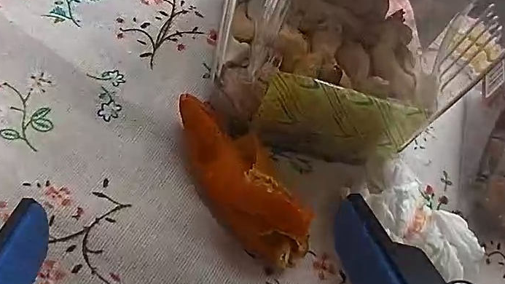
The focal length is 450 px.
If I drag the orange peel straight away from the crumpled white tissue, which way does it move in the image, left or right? left
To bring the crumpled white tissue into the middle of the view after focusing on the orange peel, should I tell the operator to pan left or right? right
